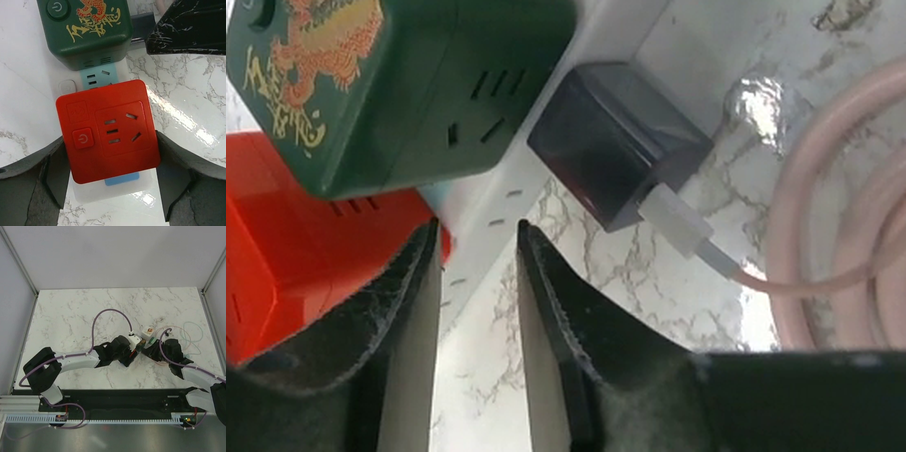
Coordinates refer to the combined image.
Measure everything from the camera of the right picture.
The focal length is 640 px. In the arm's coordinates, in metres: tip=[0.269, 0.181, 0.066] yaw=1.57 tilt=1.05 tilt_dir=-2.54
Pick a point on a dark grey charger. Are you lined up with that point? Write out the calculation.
Dark grey charger: pixel (612, 141)
Where the gripper would land if lowered straight down: (612, 210)
Error right in the picture ≈ 0.019 m
Error up in the picture ≈ 0.022 m
Picture right, in the arm's axes = (cos(yaw), sin(yaw)) = (cos(1.57), sin(1.57)) = (0.001, 1.000)
Picture up, in the arm's axes = (-sin(yaw), cos(yaw)) = (-1.000, 0.001)
Move = error right * picture right + error up * picture up = 0.019 * (0.001, 1.000) + 0.022 * (-1.000, 0.001) = (-0.022, 0.019) m
New position = tip + move = (0.269, 0.181) + (-0.022, 0.019) = (0.247, 0.200) m
Distance to move = sqrt((-0.022)^2 + 0.019^2) = 0.029 m
Lined up (within 0.02 m)? 0.029 >= 0.02, so no
